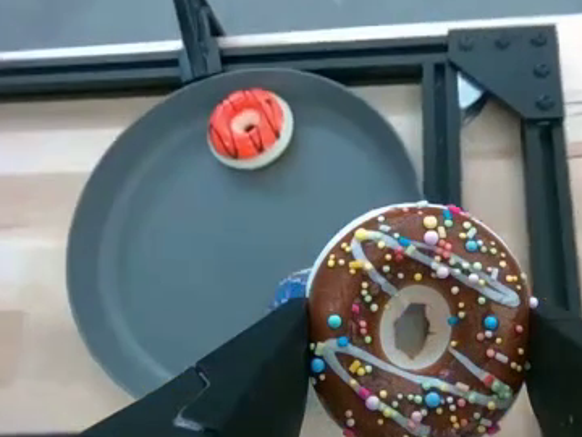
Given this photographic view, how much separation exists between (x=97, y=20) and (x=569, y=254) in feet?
5.45

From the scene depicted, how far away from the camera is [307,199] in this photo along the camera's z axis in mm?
301

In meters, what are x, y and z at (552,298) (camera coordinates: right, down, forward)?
(0.124, 0.038, 0.234)

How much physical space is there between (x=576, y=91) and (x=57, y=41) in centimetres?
164.1

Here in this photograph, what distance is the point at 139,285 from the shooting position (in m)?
0.31

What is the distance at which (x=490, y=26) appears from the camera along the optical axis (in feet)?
0.94

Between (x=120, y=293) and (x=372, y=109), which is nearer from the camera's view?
(x=372, y=109)

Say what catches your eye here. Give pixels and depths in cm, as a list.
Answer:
- brown sprinkled donut [417, 329]: 9.9 cm
- grey plate [168, 256]: 31.0 cm

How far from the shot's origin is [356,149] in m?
0.30

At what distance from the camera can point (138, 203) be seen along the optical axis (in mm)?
327

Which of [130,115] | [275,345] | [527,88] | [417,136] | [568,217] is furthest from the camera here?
[130,115]

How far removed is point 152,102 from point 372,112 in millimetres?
150

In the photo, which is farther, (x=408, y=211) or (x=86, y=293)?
(x=86, y=293)

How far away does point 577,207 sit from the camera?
262mm

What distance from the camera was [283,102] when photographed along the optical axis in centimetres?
31.4

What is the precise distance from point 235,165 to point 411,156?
101 mm

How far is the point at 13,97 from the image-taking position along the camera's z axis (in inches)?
15.16

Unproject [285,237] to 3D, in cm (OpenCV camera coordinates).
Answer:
(-0.2, 1.0, 29.7)
